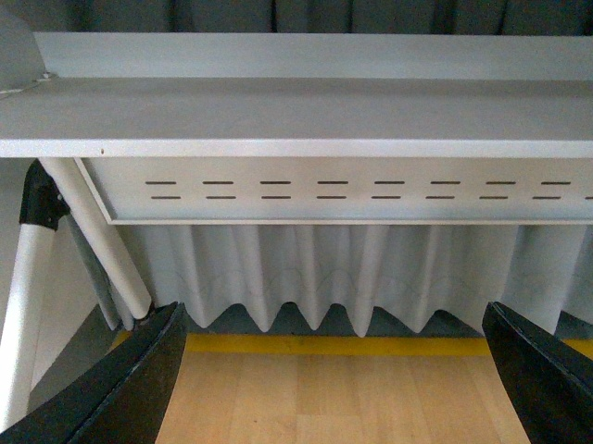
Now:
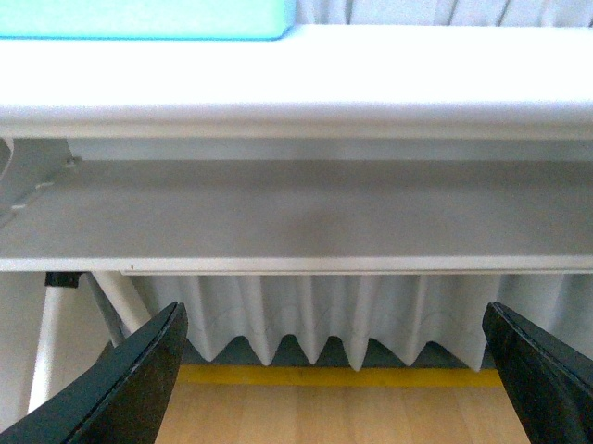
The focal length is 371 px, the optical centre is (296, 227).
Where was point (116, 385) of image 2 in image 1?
on the gripper
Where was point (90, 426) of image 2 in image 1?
on the gripper
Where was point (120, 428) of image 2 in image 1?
on the gripper
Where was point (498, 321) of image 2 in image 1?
on the gripper
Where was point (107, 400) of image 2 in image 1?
on the gripper
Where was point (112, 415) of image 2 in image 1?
on the gripper
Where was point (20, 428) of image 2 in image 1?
on the gripper
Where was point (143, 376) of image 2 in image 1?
on the gripper
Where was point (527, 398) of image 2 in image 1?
on the gripper
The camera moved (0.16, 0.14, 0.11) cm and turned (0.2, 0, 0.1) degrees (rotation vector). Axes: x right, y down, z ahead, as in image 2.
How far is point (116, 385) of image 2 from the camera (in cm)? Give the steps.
Match in image 1: it moves with the camera, so can't triangulate
Depth by eye ≈ 6.9 cm
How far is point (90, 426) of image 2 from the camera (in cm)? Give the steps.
Match in image 1: it moves with the camera, so can't triangulate
Depth by eye ≈ 6.2 cm
